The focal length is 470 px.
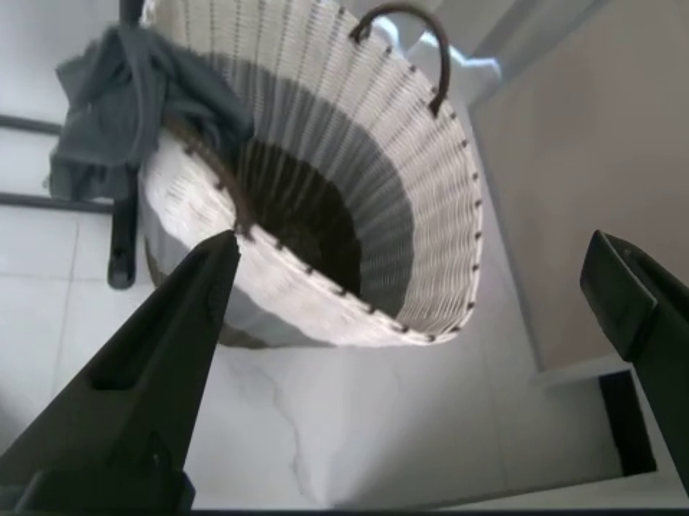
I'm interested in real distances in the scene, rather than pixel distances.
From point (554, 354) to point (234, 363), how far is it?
2.368 feet

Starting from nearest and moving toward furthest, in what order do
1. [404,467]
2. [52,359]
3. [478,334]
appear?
[52,359] < [404,467] < [478,334]

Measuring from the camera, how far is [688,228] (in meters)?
0.844

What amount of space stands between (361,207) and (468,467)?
57.6 cm

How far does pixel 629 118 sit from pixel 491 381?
2.132 ft

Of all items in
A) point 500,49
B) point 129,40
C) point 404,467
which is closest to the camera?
point 129,40

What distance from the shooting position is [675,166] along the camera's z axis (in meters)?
0.873

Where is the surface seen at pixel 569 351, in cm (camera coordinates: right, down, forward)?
(51.1, 21.4, 102.8)

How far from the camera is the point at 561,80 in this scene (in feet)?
3.652

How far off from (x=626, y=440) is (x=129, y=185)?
120.8 centimetres

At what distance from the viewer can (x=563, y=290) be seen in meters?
1.055

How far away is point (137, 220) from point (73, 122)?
1.403 ft

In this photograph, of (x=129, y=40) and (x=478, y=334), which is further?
(x=478, y=334)

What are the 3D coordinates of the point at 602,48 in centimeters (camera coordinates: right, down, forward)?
(59.2, -48.4, 102.8)

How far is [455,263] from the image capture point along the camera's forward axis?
0.570 meters

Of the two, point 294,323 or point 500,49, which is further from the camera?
point 500,49

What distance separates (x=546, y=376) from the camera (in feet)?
3.464

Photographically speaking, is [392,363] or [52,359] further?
[392,363]

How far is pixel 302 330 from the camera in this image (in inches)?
22.39

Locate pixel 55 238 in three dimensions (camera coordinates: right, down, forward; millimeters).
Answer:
(-461, -31, 777)

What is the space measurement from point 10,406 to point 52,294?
0.548 ft

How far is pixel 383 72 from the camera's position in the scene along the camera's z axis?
616 mm

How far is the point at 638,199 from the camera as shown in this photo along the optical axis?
930mm
